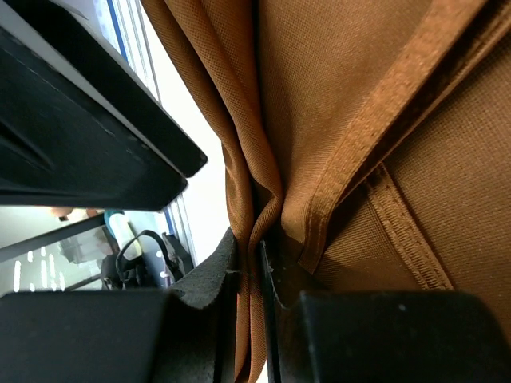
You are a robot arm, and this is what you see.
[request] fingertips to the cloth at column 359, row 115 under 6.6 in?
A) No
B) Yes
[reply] B
